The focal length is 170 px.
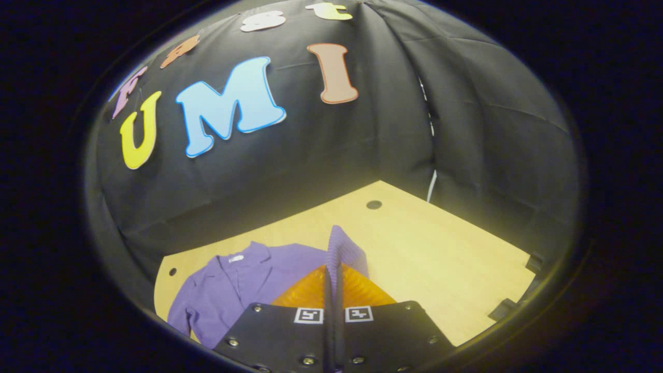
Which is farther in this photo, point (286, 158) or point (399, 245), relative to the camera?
point (286, 158)

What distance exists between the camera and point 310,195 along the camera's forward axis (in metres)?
0.60

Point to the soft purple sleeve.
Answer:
(343, 247)

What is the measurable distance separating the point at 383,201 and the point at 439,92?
1.732 ft

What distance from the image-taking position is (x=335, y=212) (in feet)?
1.87

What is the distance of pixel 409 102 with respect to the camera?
1.678 feet

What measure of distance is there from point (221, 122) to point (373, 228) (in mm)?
580

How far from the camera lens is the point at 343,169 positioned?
2.020ft

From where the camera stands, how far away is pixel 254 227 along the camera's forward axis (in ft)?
1.85

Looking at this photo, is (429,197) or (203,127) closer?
(203,127)

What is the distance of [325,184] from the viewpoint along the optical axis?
610 mm

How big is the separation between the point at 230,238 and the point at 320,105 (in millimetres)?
629

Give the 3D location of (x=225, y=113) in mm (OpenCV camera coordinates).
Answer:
(-324, -266, 376)

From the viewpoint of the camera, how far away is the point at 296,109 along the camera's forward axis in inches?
17.83

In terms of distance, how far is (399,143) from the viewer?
59.9cm

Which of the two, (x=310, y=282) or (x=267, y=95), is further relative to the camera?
(x=267, y=95)

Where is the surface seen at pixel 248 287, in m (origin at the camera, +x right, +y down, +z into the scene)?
(-0.195, 0.253, 0.291)

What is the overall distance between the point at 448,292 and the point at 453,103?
65.4 cm
